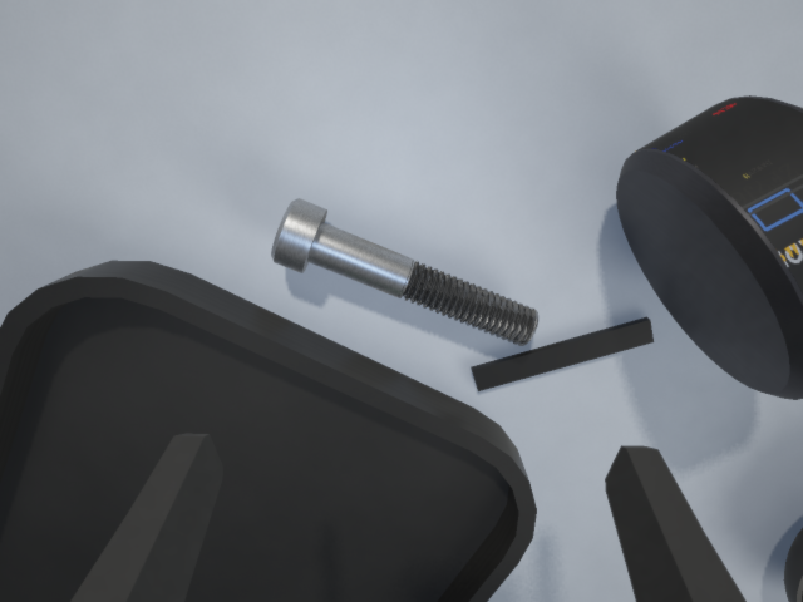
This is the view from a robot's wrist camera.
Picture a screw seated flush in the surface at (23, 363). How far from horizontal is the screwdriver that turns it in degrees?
0
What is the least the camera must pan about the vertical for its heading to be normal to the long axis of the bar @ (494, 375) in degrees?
18
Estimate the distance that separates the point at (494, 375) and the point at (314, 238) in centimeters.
9.6
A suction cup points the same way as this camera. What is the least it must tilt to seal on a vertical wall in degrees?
70
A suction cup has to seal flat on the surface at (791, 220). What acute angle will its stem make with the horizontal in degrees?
59
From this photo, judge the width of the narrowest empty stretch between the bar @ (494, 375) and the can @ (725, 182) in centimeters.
1.2
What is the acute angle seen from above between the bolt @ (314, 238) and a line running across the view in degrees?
23
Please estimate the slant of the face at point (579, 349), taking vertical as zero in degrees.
90
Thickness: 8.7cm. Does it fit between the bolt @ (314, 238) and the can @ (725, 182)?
no
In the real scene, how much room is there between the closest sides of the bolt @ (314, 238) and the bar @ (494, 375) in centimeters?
1.3
